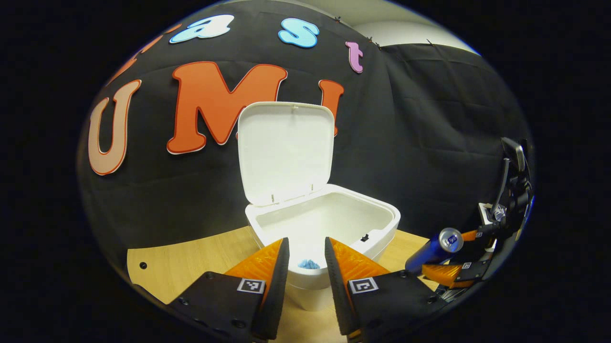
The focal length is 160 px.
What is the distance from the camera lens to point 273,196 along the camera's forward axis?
273 mm

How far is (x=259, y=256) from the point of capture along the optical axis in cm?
10.4

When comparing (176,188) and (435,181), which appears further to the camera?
(435,181)

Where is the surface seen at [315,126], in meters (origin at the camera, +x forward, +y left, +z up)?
(0.273, -0.019, 0.102)

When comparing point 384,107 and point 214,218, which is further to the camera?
point 384,107

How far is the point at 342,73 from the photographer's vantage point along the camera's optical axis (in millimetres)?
530

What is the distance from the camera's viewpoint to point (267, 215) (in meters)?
0.258

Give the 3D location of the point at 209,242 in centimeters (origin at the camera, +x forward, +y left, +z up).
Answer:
(44.5, 36.5, -29.4)

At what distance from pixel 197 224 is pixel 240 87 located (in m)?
0.504

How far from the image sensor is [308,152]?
286 millimetres

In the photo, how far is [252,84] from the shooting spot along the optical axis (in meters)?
0.355

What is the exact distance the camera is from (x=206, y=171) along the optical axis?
14.84 inches

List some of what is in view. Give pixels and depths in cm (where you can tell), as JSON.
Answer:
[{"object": "white bin", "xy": [330, 224], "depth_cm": 36.7}, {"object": "wooden desktop", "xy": [200, 259], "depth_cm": 37.4}, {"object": "bin lid", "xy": [285, 149], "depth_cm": 25.9}, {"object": "blue paper ball", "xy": [309, 263]}]

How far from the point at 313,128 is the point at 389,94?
65.3 centimetres

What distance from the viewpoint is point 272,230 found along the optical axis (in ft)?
0.916

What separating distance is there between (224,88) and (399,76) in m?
0.782

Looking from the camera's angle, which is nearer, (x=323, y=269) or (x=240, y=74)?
(x=323, y=269)

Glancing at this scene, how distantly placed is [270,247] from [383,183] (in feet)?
2.419
